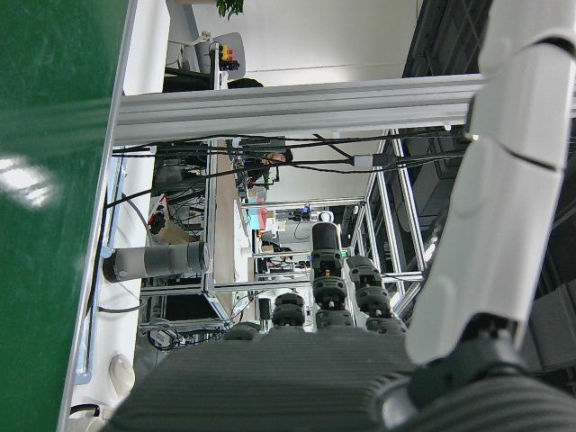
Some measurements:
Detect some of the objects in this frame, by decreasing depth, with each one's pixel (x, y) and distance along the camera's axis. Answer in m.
gray cylinder: [155, 260]; 0.947 m
aluminum profile frame: [419, 102]; 0.521 m
green board: [59, 58]; 0.267 m

